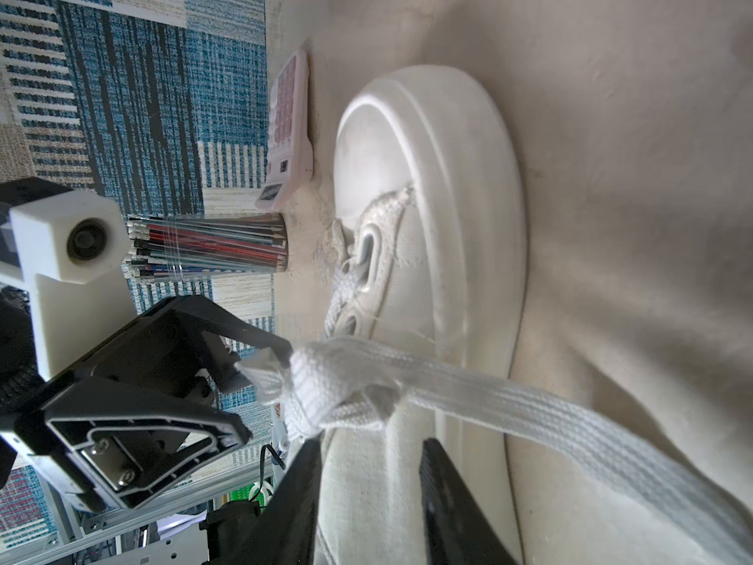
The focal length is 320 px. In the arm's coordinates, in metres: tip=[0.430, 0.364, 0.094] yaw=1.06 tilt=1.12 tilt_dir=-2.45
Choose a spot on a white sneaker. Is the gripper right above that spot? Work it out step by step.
White sneaker: at (430, 279)
Where the gripper would land: (444, 431)
Gap right in the picture ≈ -0.008 m
Gap up in the picture ≈ 0.048 m
Picture right, in the arm's axes = (cos(yaw), sin(yaw)) = (cos(1.06), sin(1.06)) = (0.489, 0.872)
Picture up, in the arm's axes = (-sin(yaw), cos(yaw)) = (-0.872, 0.489)
Move = gap right × picture right + gap up × picture up = -0.008 × (0.489, 0.872) + 0.048 × (-0.872, 0.489) = (-0.046, 0.016) m
Goal = tip + move = (0.430, 0.364) + (-0.046, 0.016) = (0.384, 0.380) m
Length of the move = √((-0.046)² + 0.016²) = 0.049 m
Lined up (within 0.02 m)? 0.049 ≥ 0.02, so no
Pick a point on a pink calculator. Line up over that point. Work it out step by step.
Pink calculator: at (289, 151)
Where the gripper would land: (444, 431)
Gap right in the picture ≈ -0.245 m
Gap up in the picture ≈ 0.134 m
Picture right, in the arm's axes = (cos(yaw), sin(yaw)) = (cos(1.06), sin(1.06)) = (0.489, 0.872)
Picture up, in the arm's axes = (-sin(yaw), cos(yaw)) = (-0.872, 0.489)
Move = gap right × picture right + gap up × picture up = -0.245 × (0.489, 0.872) + 0.134 × (-0.872, 0.489) = (-0.237, -0.148) m
Goal = tip + move = (0.430, 0.364) + (-0.237, -0.148) = (0.193, 0.216) m
Length of the move = √((-0.237)² + (-0.148)²) = 0.279 m
Lined up already (within 0.02 m)? 0.279 ≥ 0.02, so no
